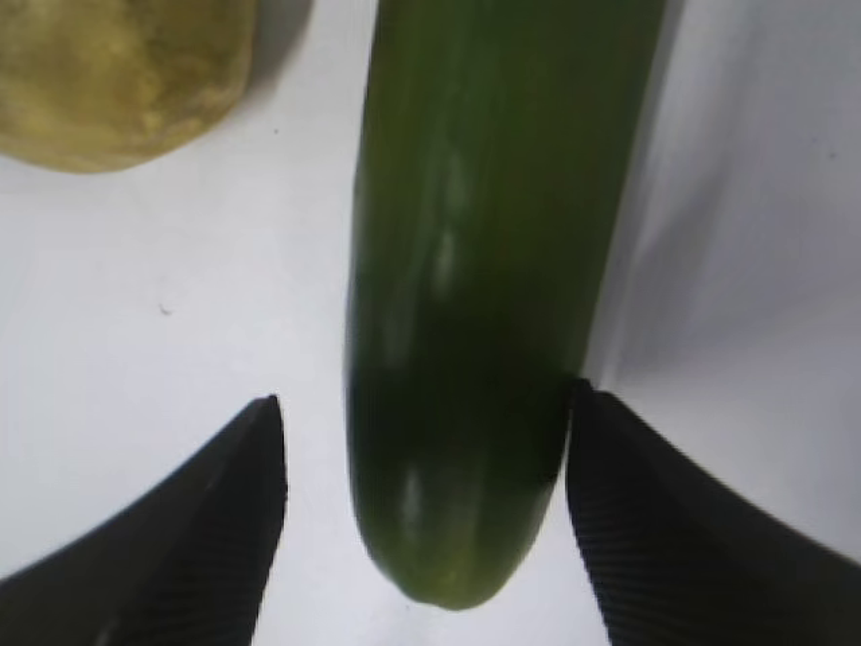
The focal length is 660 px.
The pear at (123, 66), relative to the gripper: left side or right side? The pear at (123, 66)? left.
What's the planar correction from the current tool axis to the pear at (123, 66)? Go 0.051 metres left and 0.062 metres up.
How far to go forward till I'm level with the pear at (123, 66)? About 0.022 metres.
